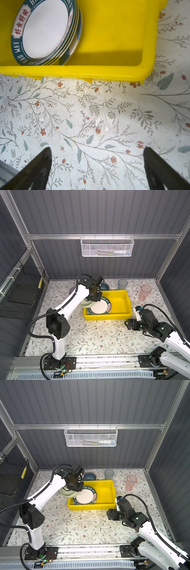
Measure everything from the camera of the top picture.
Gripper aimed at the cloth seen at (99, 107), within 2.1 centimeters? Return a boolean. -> False
